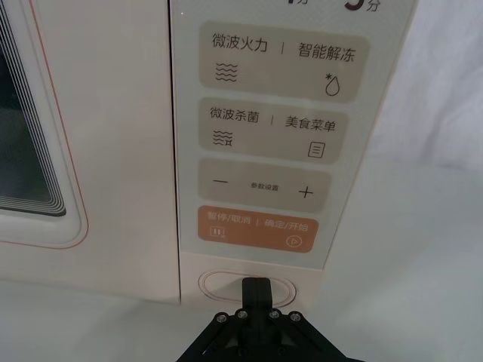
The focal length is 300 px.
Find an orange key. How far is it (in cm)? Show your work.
Pixel: (256, 228)
Endpoints: (198, 222), (315, 237)
Apparent size = √((315 - 198)² + (237 - 222)²) = 118 px
Physical size ≈ 5.8 cm
Distance from the camera = focal length × physical size / apparent size = 300 × 5.8 / 118 = 14.7 cm
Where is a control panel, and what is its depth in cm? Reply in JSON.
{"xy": [283, 121], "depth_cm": 11.6}
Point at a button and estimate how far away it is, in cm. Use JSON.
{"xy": [219, 283], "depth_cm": 17.4}
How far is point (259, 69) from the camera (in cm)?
10.6
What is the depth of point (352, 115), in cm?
11.2
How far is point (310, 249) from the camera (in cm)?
15.2
